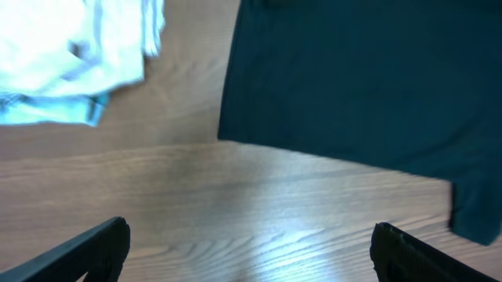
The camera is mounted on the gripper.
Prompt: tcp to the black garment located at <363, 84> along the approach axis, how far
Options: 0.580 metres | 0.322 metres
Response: 0.322 metres

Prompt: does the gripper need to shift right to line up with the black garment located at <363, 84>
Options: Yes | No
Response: Yes

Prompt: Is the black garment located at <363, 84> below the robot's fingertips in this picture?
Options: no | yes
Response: no

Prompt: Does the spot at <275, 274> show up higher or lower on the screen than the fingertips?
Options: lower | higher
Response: lower

